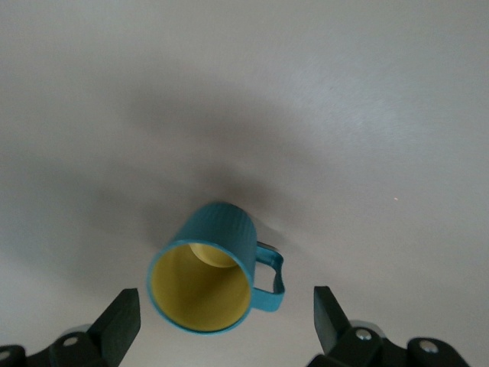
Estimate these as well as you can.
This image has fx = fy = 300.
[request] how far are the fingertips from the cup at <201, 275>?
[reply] 5.4 in
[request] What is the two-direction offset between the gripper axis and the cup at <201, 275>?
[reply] 1.3 in to the left, 1.8 in down
